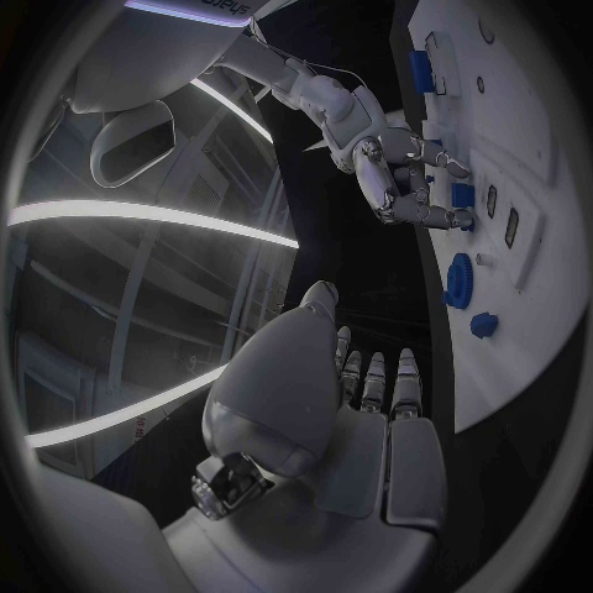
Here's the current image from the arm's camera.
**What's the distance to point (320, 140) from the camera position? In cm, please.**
roughly 113.9 centimeters

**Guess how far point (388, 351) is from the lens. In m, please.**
roughly 0.965 meters

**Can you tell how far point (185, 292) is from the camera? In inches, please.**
roughly 73.4 inches

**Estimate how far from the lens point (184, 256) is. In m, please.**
roughly 1.841 meters

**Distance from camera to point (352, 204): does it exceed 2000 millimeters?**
nope

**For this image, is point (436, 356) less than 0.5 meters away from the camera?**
yep

